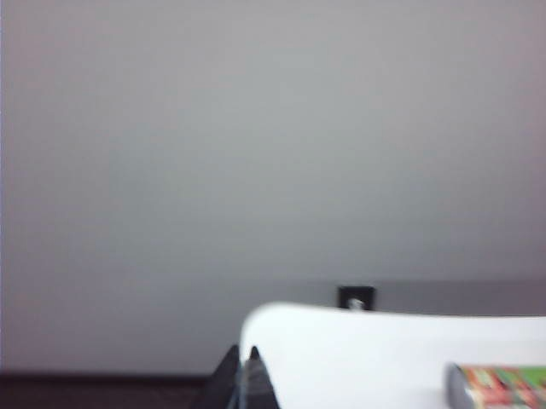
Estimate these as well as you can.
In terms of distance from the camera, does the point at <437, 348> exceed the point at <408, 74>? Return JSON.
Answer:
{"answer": false}
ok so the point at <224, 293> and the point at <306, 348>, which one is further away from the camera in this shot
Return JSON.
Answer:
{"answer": "point at <224, 293>"}
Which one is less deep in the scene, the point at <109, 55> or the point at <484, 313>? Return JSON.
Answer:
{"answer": "point at <109, 55>"}
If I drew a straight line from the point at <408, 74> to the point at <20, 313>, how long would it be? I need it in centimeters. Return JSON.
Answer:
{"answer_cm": 110.2}
